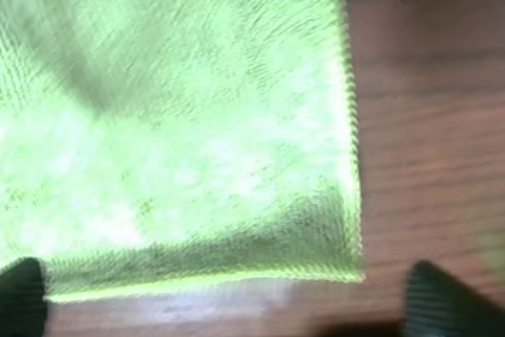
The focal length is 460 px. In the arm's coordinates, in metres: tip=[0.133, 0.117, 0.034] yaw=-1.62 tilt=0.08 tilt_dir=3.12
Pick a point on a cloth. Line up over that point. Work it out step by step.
Cloth: pixel (62, 94)
Where the gripper would land: (221, 172)
Gap right in the image ≈ -0.042 m
Gap up in the image ≈ 0.025 m
Image right, in the arm's axes = (cos(yaw), sin(yaw)) = (cos(-1.62), sin(-1.62)) = (-0.049, -0.999)
Image up, in the arm's axes = (-sin(yaw), cos(yaw)) = (0.999, -0.049)
Move = gap right × image right + gap up × image up = -0.042 × (-0.049, -0.999) + 0.025 × (0.999, -0.049) = (0.027, 0.041) m
Goal = tip + move = (0.133, 0.117) + (0.027, 0.041) = (0.160, 0.158) m
Length of the move = √(0.027² + 0.041²) = 0.049 m
Already lined up (within 0.02 m)? 0.049 ≥ 0.02, so no
